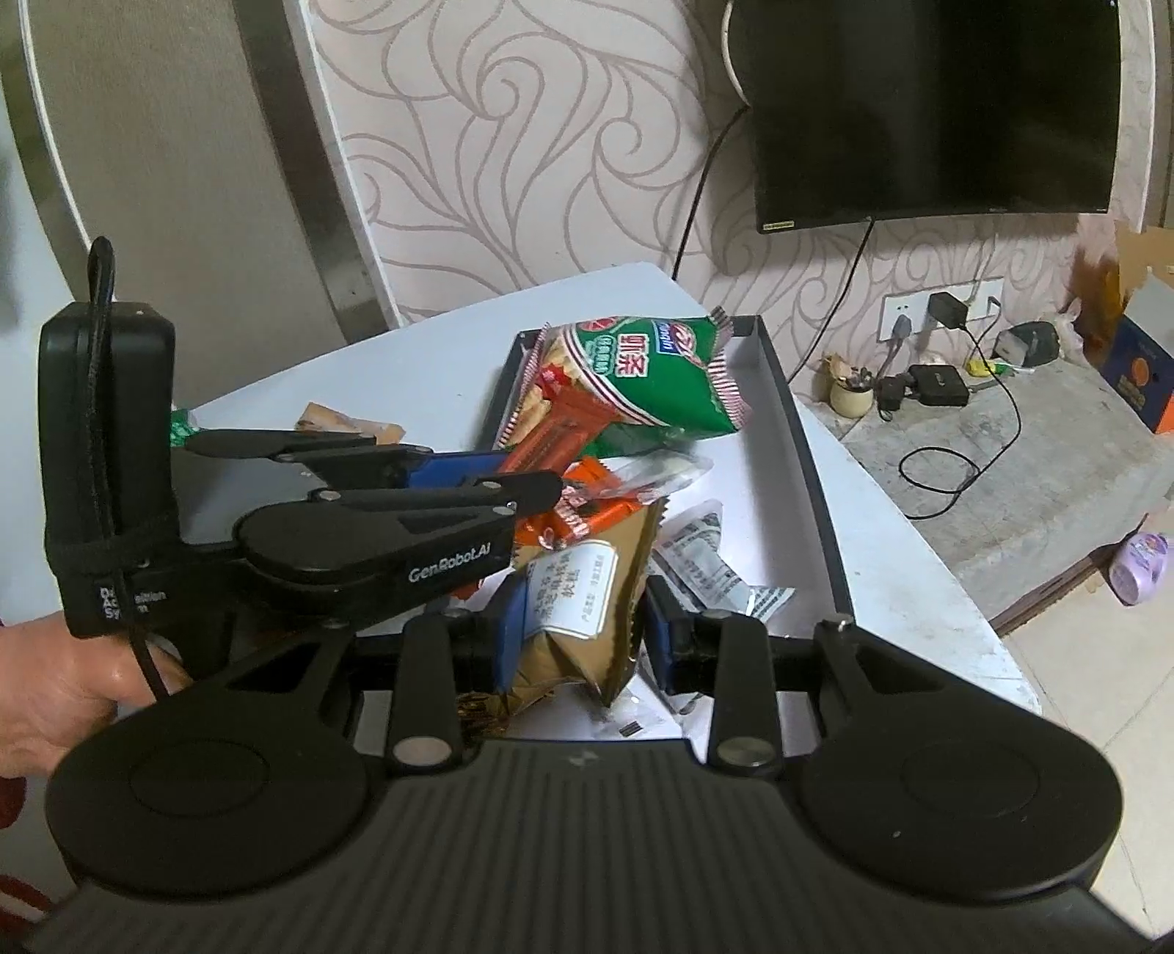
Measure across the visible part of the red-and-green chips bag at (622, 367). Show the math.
True span ≈ 7.8 cm
Edge pixels: (622, 317), (623, 455)
Span in pixels = sqrt((623 - 622)^2 + (455 - 317)^2) = 138 px
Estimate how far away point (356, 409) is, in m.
0.420
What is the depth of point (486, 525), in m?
0.161
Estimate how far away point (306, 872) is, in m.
0.035
